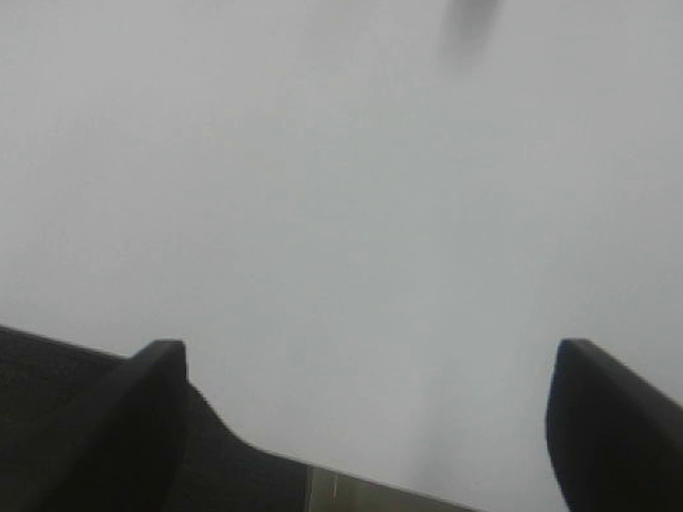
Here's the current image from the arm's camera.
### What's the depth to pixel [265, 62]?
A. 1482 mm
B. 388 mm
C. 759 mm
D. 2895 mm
B

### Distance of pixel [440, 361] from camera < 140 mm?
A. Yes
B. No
B

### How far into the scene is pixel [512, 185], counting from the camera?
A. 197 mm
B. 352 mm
B

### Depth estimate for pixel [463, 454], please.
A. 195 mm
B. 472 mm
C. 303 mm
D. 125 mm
C

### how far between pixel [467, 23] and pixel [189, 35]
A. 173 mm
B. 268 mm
A

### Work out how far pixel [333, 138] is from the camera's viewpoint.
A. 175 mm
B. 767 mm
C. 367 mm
C

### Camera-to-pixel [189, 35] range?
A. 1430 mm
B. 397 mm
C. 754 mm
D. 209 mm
B

